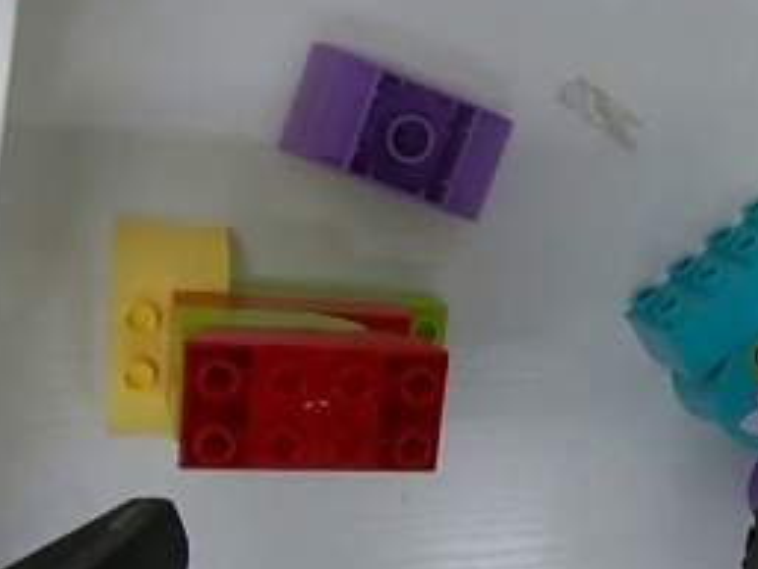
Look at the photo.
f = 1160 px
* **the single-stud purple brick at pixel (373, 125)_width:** 3.1 cm
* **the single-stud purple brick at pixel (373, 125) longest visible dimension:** 5.9 cm
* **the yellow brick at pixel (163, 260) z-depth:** 31.7 cm
